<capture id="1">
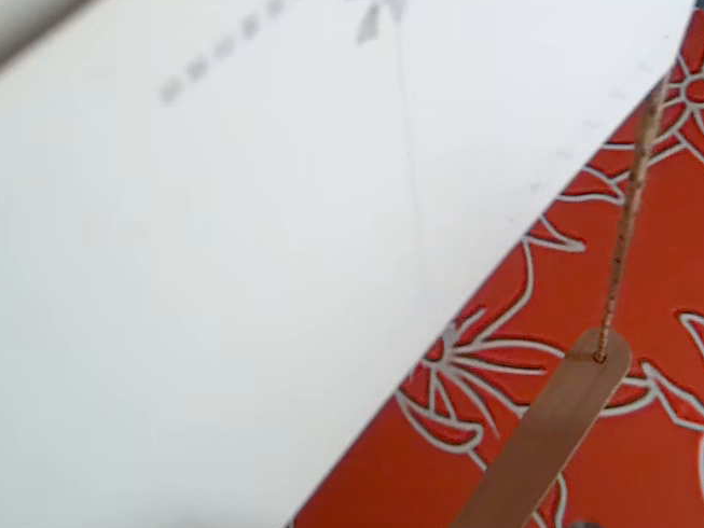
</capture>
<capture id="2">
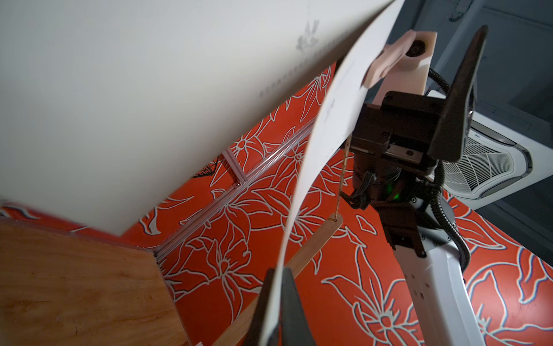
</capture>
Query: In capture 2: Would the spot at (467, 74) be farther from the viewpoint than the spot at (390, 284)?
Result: No
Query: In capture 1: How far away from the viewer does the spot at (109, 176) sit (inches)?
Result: ~2.1 in
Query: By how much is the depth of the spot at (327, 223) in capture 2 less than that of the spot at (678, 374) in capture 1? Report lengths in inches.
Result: 12.5 in
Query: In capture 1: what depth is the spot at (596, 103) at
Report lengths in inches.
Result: ~5.4 in
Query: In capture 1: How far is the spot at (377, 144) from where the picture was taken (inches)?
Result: ~3.3 in
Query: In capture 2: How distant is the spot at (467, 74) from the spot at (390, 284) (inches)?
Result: ~26.3 in
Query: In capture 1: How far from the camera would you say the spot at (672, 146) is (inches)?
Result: ~30.6 in
